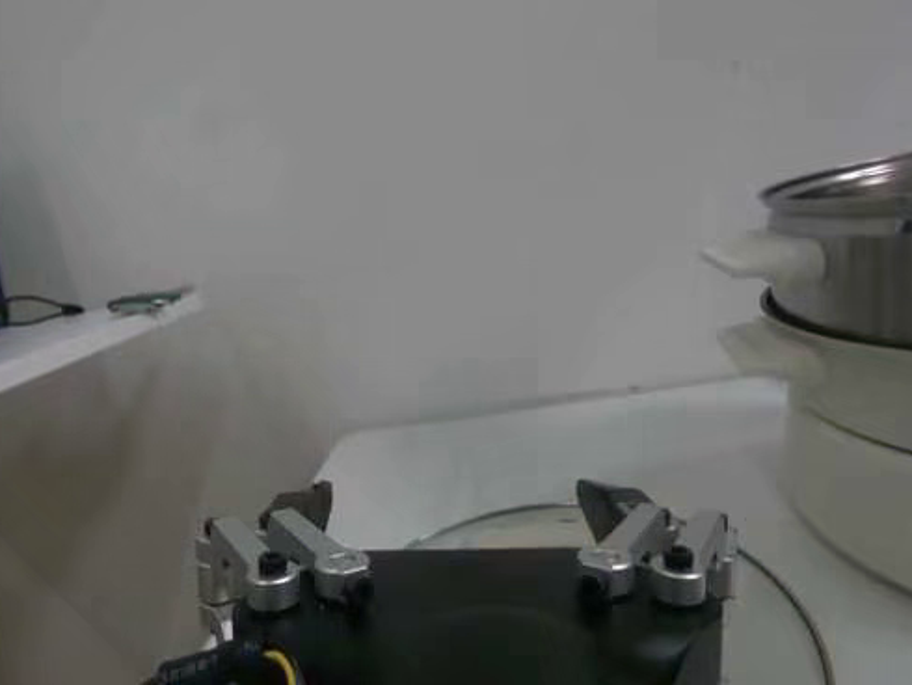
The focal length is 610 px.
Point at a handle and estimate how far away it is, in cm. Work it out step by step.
Location: (777, 257)
Edge pixels: (713, 246), (824, 267)
Size in pixels = sqrt((824 - 713)^2 + (267 - 246)^2) = 113 px
Actual size ≈ 6.6 cm
Depth = focal length * actual size / size in pixels = 610 * 6.6 / 113 = 35.6 cm
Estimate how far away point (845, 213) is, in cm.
30.4
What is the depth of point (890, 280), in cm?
29.1
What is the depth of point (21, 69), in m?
0.71
